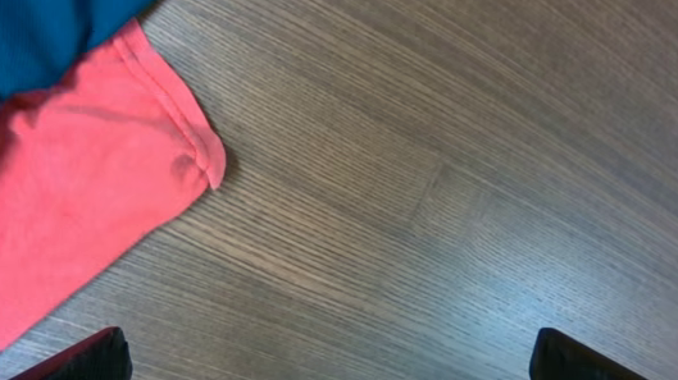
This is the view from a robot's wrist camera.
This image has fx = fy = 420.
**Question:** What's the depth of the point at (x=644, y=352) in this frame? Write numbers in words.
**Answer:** two hundred eighty-two millimetres

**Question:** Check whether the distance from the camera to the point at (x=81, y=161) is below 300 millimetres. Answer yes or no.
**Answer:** yes

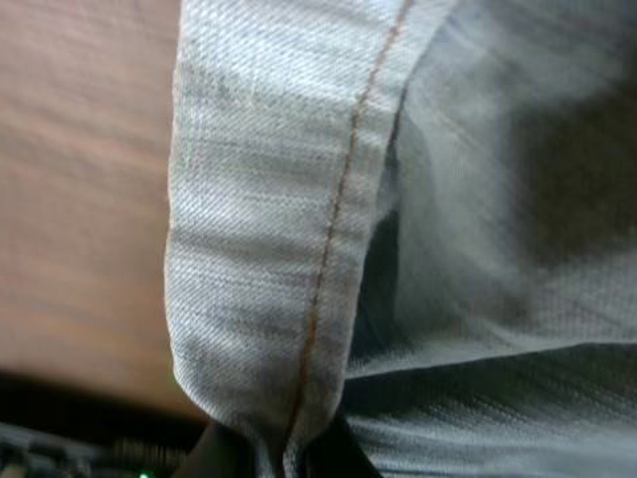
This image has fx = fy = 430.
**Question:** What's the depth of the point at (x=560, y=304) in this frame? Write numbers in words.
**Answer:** ninety millimetres

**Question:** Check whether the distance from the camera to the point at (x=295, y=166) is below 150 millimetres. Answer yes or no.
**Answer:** yes

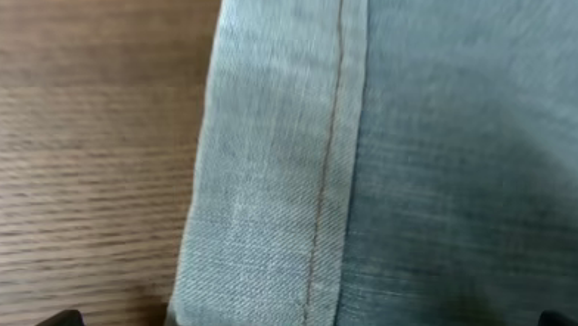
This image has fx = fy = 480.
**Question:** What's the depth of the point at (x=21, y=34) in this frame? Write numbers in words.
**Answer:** one hundred twenty millimetres

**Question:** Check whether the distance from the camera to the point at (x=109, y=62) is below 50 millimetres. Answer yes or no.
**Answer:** no

